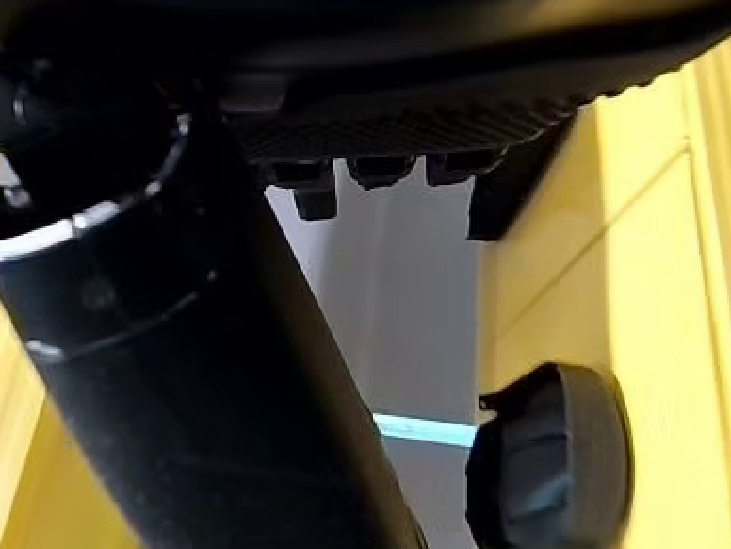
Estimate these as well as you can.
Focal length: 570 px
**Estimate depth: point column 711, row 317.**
Depth: 13.6 in.

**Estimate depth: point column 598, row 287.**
Depth: 19.4 in.

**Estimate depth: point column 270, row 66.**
Depth: 2.2 in.

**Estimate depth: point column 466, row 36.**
Depth: 2.3 in.

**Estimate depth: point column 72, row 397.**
Depth: 2.3 in.

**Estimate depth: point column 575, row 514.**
Depth: 15.6 in.

